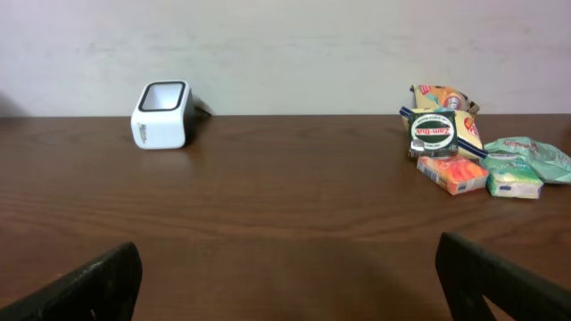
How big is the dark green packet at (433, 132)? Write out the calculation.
Physical span ~ 6.6 cm
Opposite edges: (433, 112), (433, 156)
Apparent span = 156 - 112 = 44 px
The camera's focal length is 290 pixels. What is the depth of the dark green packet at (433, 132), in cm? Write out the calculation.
Distance from the camera = focal length * physical span / apparent span = 290 * 6.6 / 44 = 43.5 cm
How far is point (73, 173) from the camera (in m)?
0.450
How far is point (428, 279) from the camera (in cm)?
27.5
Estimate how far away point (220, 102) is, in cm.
60.9
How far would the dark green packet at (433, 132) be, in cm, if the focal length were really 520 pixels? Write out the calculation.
Distance from the camera = focal length * physical span / apparent span = 520 * 6.6 / 44 = 78.0 cm
